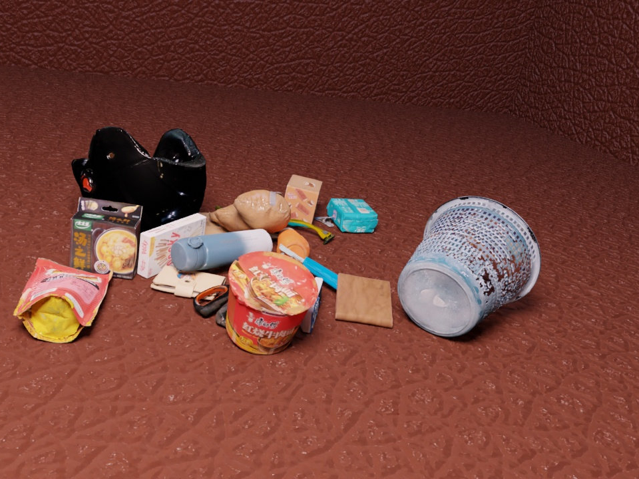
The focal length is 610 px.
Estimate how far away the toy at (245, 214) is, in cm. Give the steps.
Edge pixels: (209, 215), (290, 218)
Actual size: about 17.4 cm
Size in pixels = sqrt((290 - 209)^2 + (218 - 215)^2) = 81 px
Distance = focal length * actual size / size in pixels = 610 * 17.4 / 81 = 131.0 cm
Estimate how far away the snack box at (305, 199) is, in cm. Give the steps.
Edge pixels: (306, 177), (296, 219)
Actual size: about 10.4 cm
Size in pixels = sqrt((306 - 296)^2 + (219 - 177)^2) = 43 px
Distance = focal length * actual size / size in pixels = 610 * 10.4 / 43 = 147.5 cm
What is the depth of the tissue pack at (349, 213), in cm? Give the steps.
Edge pixels: (327, 214), (377, 214)
Actual size: about 12.2 cm
Size in pixels = 377 - 327 = 50 px
Distance = focal length * actual size / size in pixels = 610 * 12.2 / 50 = 148.8 cm
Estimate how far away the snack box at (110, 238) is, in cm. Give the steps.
Edge pixels: (109, 200), (99, 273)
Actual size: about 12.9 cm
Size in pixels = sqrt((109 - 99)^2 + (273 - 200)^2) = 74 px
Distance = focal length * actual size / size in pixels = 610 * 12.9 / 74 = 106.3 cm
